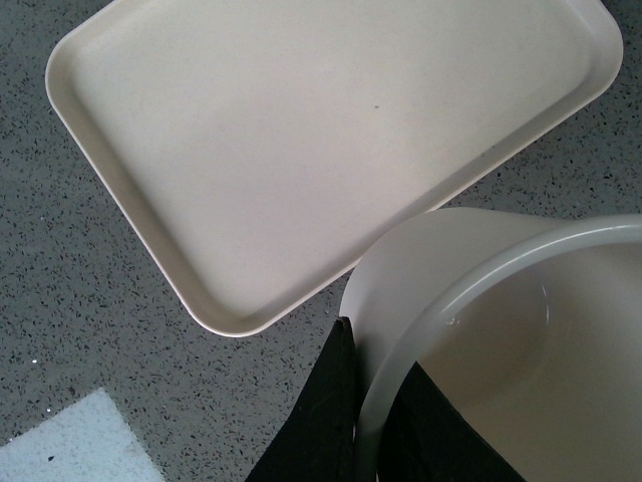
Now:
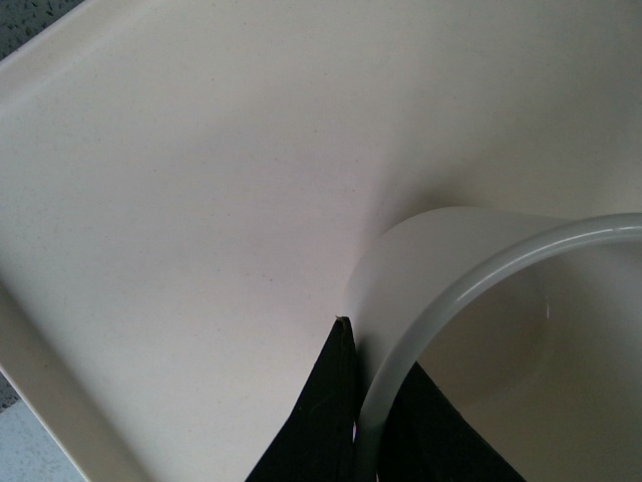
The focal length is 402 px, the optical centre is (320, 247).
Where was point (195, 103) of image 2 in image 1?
[229, 29]
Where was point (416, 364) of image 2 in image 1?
on the gripper
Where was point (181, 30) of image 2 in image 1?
out of view
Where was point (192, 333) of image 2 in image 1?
[223, 167]
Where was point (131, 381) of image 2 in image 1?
[184, 198]
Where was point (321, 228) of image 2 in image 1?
[306, 98]
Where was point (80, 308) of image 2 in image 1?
[154, 153]
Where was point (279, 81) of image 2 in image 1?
[279, 15]
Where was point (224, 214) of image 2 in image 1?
[245, 93]
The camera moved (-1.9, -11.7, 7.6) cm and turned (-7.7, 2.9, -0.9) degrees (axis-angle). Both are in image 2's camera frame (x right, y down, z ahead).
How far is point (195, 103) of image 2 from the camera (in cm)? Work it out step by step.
Same point in image 1: (229, 29)
Lens distortion: small
Without the rotation = (229, 29) rotated by (7.7, -2.9, 0.9) degrees = (202, -52)
Parallax in y = -52 − 103 = -155 px
Pixels from centre = -52 − 247 = -299 px
Depth = (focal length × move down − pixels from centre × move ahead) / parallax = (402 × (-11.7) − (-299) × 7.6) / (-155) = (-4703.4 − (-2272.4)) / (-155) = -2431 / (-155) = 15.7 cm
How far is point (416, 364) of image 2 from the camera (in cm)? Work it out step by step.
Same point in image 1: it moves with the camera, so can't triangulate
Depth ≈ 7.8 cm
